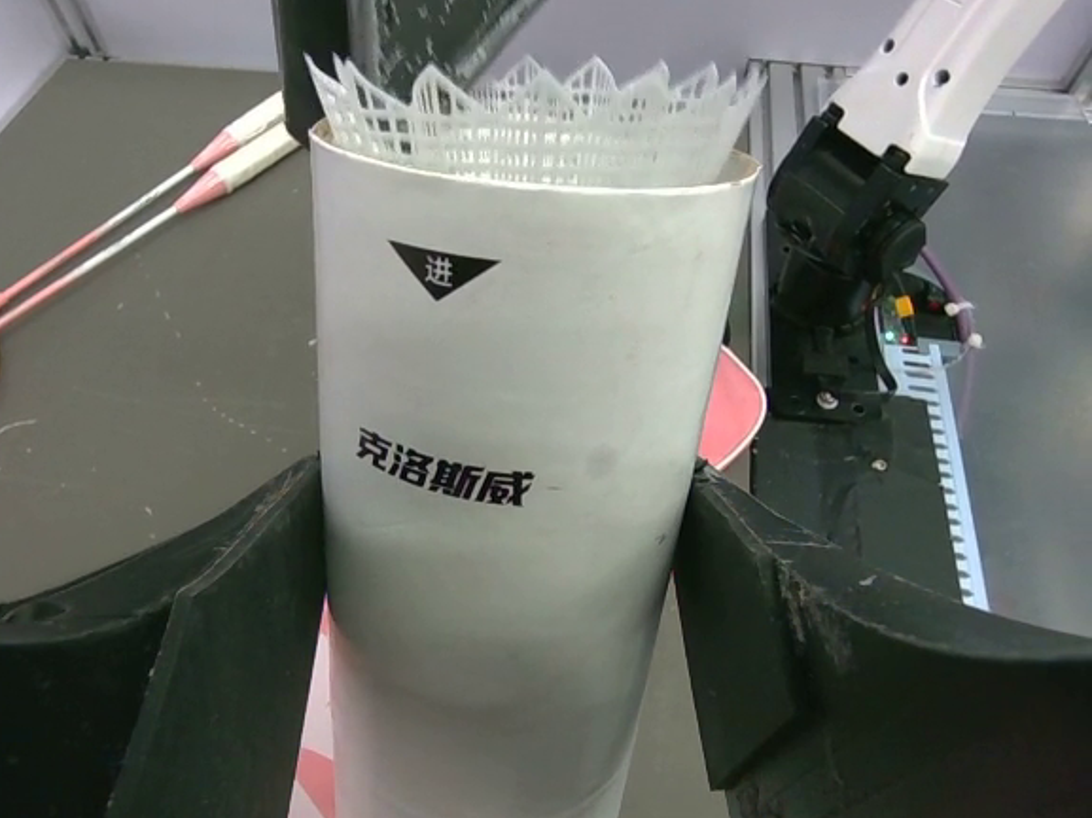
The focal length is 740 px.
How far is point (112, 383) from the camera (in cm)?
52.8
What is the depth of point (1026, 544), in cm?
43.0
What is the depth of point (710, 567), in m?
0.113
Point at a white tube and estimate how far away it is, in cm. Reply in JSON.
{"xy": [513, 411], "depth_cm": 9.1}
